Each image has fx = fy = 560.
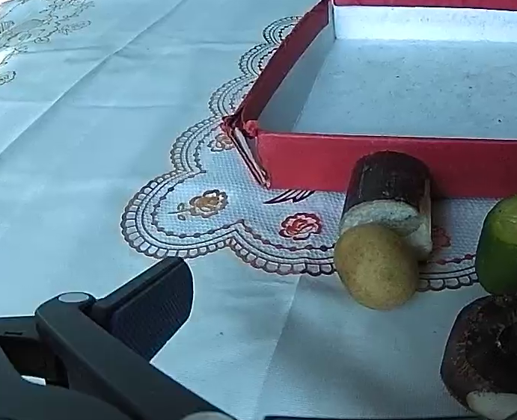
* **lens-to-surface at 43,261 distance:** 0.240 m
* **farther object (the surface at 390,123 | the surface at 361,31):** the surface at 361,31
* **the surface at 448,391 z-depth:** 0.157 m
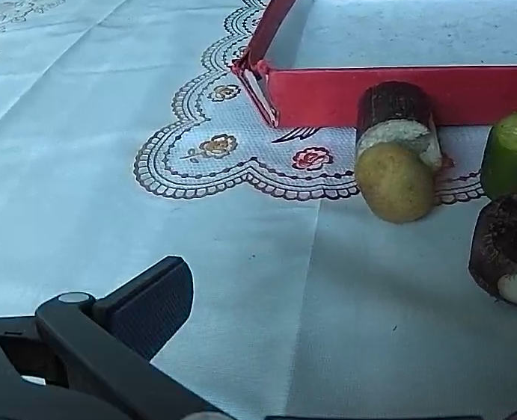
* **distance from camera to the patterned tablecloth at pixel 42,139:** 0.294 m
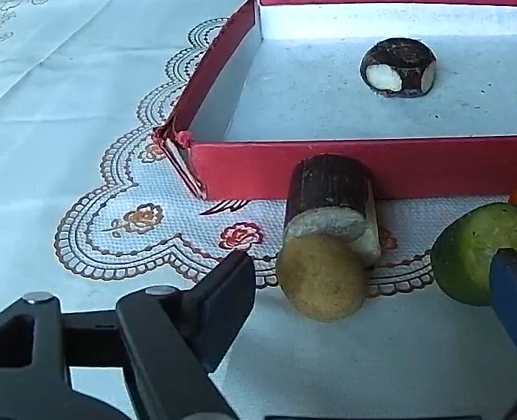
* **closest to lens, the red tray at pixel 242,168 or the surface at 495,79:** the red tray at pixel 242,168
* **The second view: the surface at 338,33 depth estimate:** 0.344 m
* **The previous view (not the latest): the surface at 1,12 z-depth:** 0.514 m
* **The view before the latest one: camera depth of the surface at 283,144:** 0.258 m
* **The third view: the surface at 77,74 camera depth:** 0.377 m
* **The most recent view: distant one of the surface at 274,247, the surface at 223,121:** the surface at 223,121
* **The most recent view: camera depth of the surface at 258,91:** 0.320 m
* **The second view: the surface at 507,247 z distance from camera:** 0.162 m
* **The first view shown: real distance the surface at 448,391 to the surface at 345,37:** 0.285 m
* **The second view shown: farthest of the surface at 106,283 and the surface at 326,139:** the surface at 326,139
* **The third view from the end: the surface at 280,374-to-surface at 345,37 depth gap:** 0.201 m
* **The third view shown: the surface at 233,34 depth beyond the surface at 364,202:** 0.133 m
